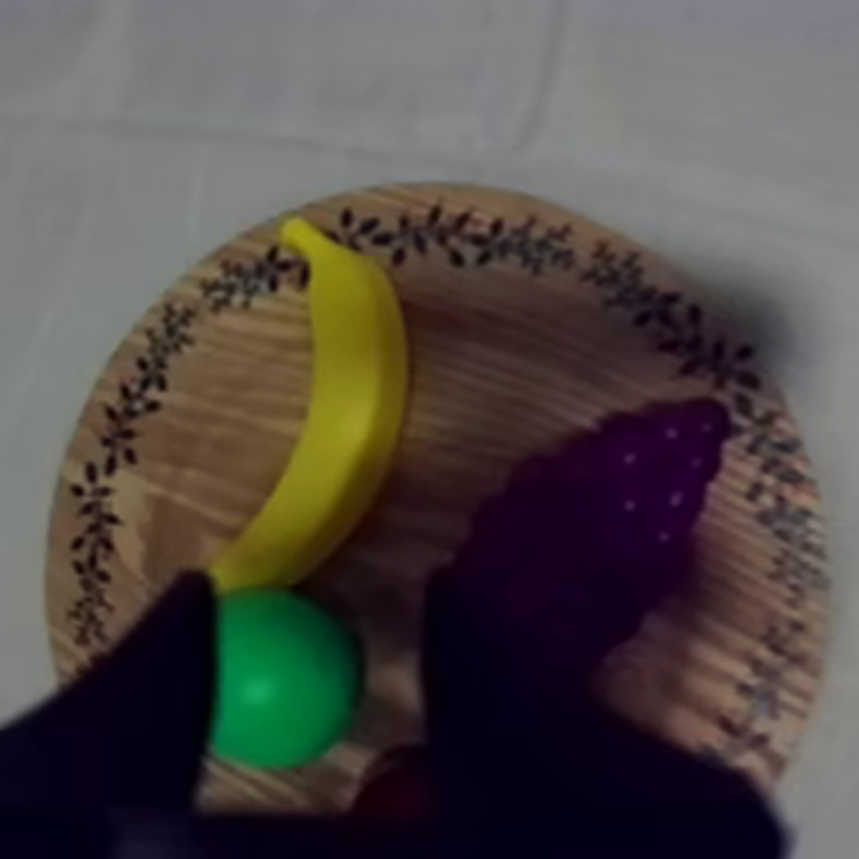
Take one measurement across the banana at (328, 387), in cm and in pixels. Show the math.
Physical size ≈ 12.1 cm
Edges: (287, 585), (356, 254)
Size in pixels = √((356 - 287)² + (585 - 254)²) = 338 px
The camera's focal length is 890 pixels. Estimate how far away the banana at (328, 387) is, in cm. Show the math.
Depth = focal length · physical size / size in pixels = 890 · 12.1 / 338 = 31.9 cm
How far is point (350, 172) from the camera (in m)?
0.353
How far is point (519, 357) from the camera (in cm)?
32.0
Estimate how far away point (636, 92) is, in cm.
32.2
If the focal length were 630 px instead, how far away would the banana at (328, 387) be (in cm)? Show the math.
Depth = focal length · physical size / size in pixels = 630 · 12.1 / 338 = 22.6 cm
